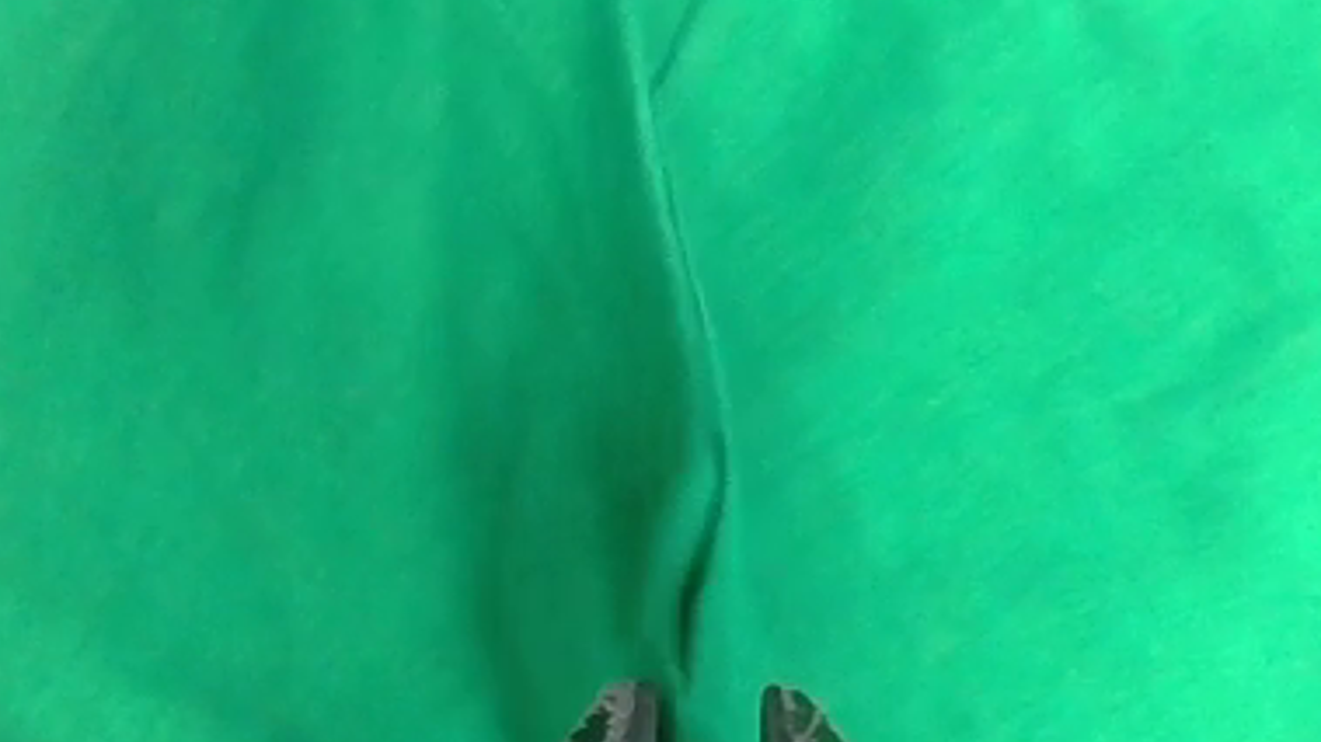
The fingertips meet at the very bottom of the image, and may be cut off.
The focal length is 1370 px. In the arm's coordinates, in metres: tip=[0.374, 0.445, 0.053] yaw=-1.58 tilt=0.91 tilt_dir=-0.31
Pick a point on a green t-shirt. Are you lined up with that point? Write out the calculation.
Green t-shirt: pixel (1218, 148)
Going straight down, the gripper lands at: (620, 691)
Error right in the picture ≈ 0.096 m
Error up in the picture ≈ 0.080 m
Picture right, in the arm's axes = (cos(yaw), sin(yaw)) = (cos(-1.58), sin(-1.58)) = (-0.009, -1.000)
Picture up, in the arm's axes = (-sin(yaw), cos(yaw)) = (1.000, -0.009)
Move = error right * picture right + error up * picture up = 0.096 * (-0.009, -1.000) + 0.080 * (1.000, -0.009) = (0.079, -0.097) m
Target = tip + move = (0.374, 0.445) + (0.079, -0.097) = (0.453, 0.348) m
Length of the move = sqrt(0.079^2 + (-0.097)^2) = 0.125 m
Lined up (within 0.02 m)? 0.125 >= 0.02, so no
